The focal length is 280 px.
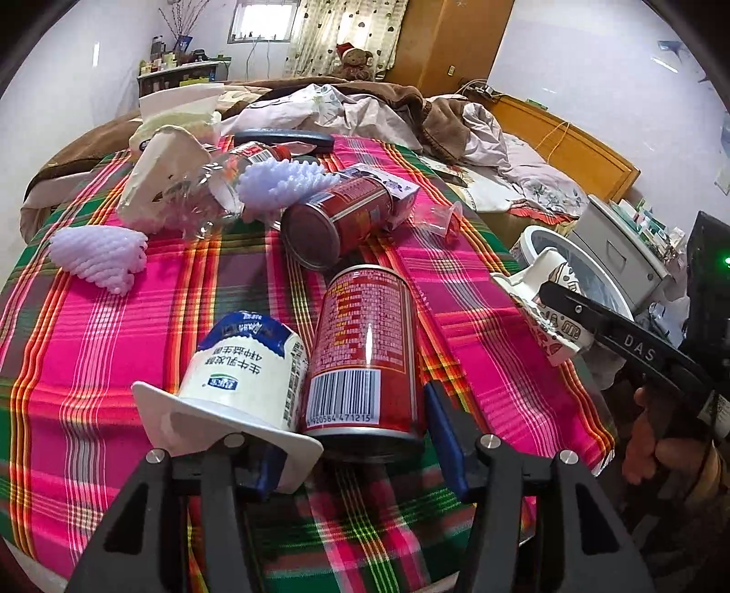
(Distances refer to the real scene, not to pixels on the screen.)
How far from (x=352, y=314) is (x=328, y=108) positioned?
0.748m

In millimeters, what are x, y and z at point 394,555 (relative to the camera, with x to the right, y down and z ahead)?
(15, 105, 89)

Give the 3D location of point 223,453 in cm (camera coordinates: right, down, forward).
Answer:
(-3.9, 3.9, 6.7)

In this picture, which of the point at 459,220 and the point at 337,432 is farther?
the point at 459,220

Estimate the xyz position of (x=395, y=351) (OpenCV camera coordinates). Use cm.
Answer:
(1.3, 1.4, 10.6)

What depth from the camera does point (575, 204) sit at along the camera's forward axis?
829mm

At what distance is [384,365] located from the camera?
100 mm

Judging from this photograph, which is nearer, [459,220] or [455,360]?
[455,360]

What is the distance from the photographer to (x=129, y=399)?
0.343ft

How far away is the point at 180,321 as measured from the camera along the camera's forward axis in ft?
0.478

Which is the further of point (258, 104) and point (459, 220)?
point (258, 104)

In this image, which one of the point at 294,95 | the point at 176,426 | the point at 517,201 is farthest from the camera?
the point at 517,201

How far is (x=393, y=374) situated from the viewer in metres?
0.099

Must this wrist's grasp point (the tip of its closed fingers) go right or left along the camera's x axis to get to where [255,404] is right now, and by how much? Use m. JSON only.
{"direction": "left", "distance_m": 0.034}

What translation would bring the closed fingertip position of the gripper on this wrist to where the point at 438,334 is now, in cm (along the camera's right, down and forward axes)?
(5.2, -2.2, 5.3)

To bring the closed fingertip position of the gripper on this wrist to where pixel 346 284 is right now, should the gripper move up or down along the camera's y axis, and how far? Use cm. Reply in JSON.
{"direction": "up", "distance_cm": 4.9}

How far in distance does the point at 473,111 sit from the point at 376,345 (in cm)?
120.6

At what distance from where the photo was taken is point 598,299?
36.4cm

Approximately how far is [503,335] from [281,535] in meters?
0.198

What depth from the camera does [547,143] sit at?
1065mm

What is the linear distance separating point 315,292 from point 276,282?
0.028m

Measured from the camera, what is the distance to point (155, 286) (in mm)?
156

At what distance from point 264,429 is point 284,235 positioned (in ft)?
0.499

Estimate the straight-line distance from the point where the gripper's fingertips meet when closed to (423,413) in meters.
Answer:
0.039

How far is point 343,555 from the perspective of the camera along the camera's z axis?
8.7cm

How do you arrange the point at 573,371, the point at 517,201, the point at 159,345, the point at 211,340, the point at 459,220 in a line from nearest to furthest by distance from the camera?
the point at 211,340 → the point at 159,345 → the point at 573,371 → the point at 459,220 → the point at 517,201

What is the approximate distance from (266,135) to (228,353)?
357 millimetres
